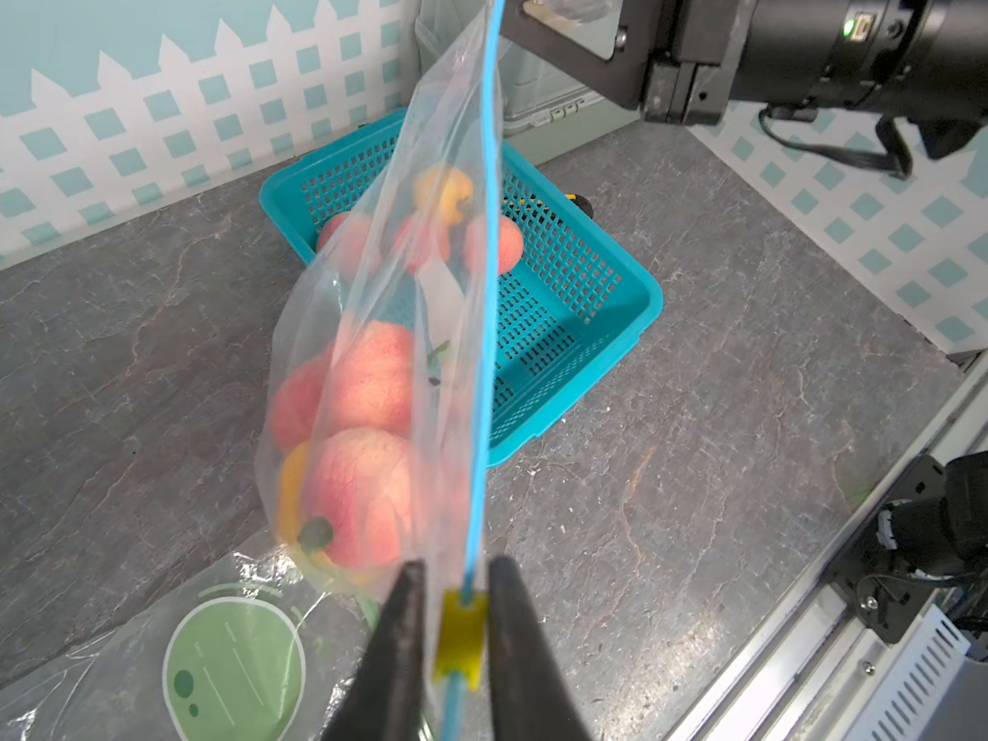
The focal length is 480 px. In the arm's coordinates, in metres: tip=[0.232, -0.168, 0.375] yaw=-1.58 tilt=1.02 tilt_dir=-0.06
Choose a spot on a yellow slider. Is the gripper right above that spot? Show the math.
Yellow slider: pixel (460, 636)
Spot straight below the gripper: (453, 590)
Offset right in the image: about 0.000 m
Offset up in the image: about -0.007 m
Image right, in the arm's axes = (cos(yaw), sin(yaw)) = (cos(-1.58), sin(-1.58)) = (-0.009, -1.000)
Image up, in the arm's axes = (-sin(yaw), cos(yaw)) = (1.000, -0.009)
Move = offset right * image right + offset up * image up = 0.000 * (-0.009, -1.000) + (-0.007) * (1.000, -0.009) = (-0.007, 0.000) m
New position = tip + move = (0.232, -0.168) + (-0.007, 0.000) = (0.225, -0.168) m
Length of the move = sqrt((-0.007)^2 + 0.000^2) = 0.007 m
Lined up (within 0.02 m)? 0.007 < 0.02, so yes
